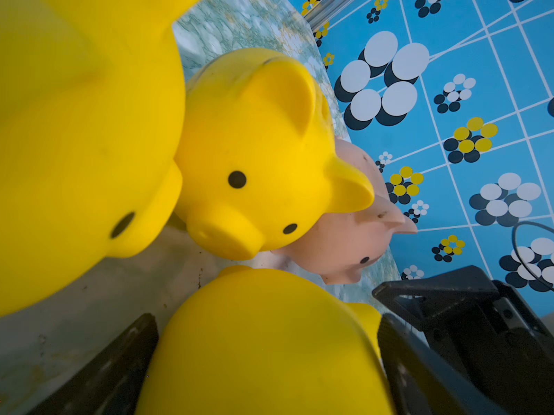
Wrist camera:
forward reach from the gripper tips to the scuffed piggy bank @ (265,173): 3.1 centimetres
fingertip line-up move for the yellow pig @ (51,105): left: 4.0 centimetres, then up: 8.2 centimetres
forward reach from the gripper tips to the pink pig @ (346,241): 7.2 centimetres
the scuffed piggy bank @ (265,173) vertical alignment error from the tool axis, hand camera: up: 5.1 centimetres
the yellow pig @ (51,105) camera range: 4.4 centimetres
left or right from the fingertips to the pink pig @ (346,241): right
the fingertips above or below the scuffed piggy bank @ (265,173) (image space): below
